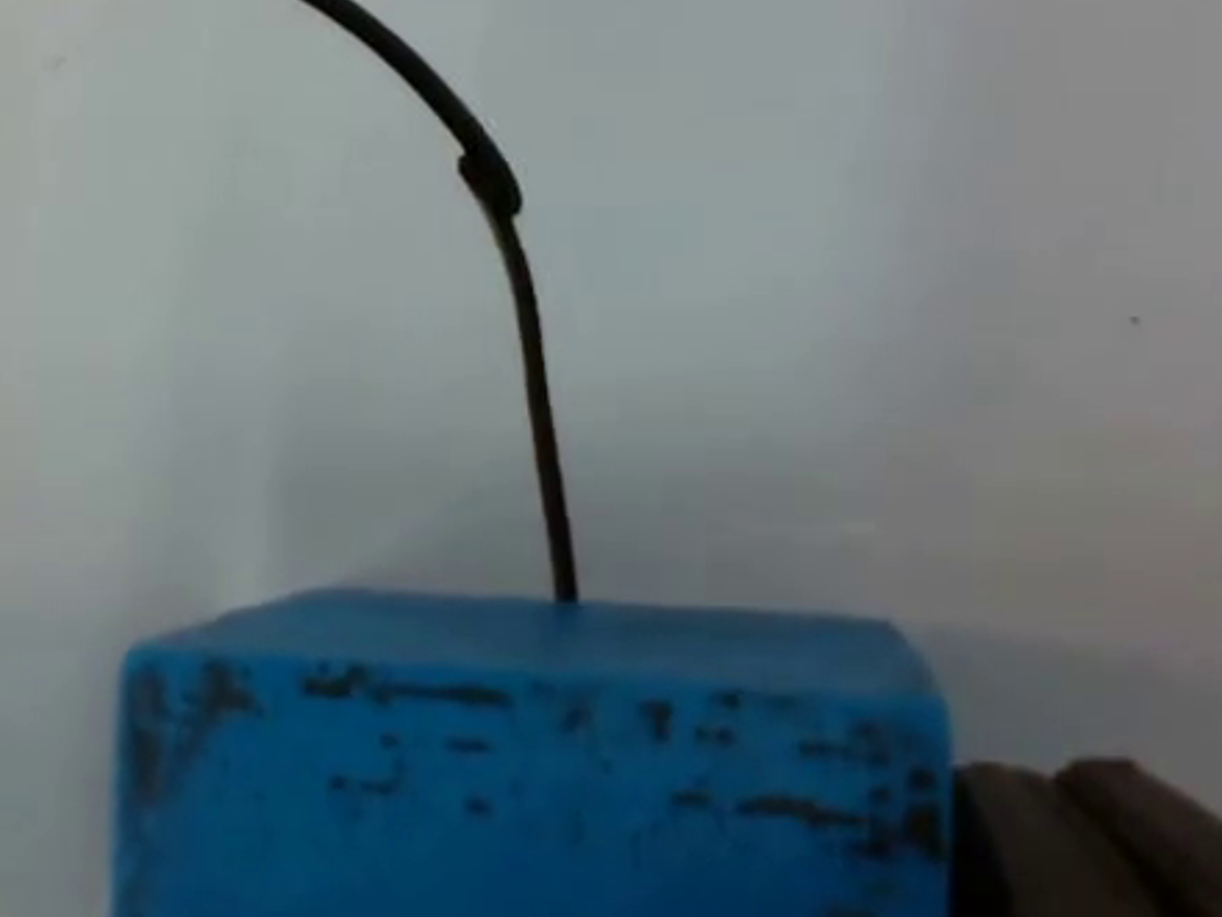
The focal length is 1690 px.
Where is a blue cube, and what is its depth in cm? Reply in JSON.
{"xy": [423, 821], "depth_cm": 10.2}
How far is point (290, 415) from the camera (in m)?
0.155
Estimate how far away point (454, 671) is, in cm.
10.3
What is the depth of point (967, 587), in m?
0.142
